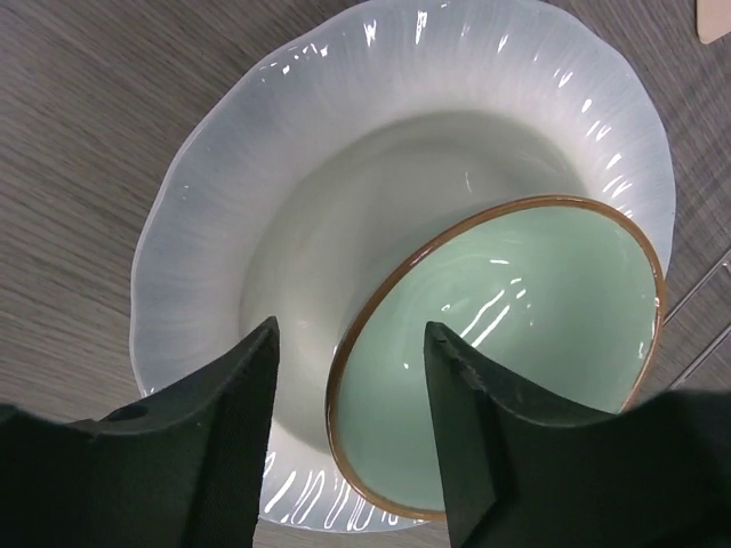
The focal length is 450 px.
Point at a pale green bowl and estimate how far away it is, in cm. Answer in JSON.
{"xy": [546, 282], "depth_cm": 16.7}
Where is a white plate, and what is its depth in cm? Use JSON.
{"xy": [390, 63], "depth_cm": 12.2}
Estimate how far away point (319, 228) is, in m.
0.18
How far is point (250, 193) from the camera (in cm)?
12.6
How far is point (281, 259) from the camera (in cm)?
17.2
